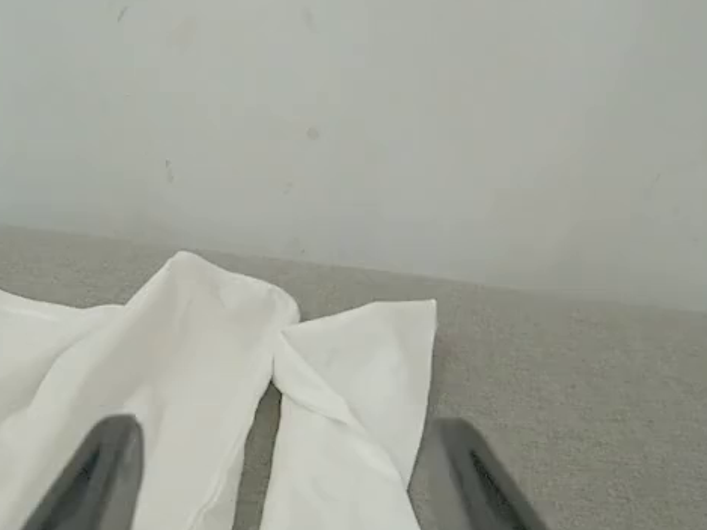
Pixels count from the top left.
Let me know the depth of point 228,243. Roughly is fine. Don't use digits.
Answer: sixty-eight centimetres
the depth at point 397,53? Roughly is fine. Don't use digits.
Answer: fifty-eight centimetres
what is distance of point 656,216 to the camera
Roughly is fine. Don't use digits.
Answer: sixty-three centimetres
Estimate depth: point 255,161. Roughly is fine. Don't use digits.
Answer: sixty-three centimetres
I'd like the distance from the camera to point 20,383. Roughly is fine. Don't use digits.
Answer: thirty-six centimetres
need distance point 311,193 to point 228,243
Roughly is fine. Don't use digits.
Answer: nine centimetres
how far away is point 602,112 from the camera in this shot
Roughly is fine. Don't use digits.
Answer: fifty-nine centimetres
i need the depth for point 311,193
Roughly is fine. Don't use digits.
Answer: sixty-five centimetres
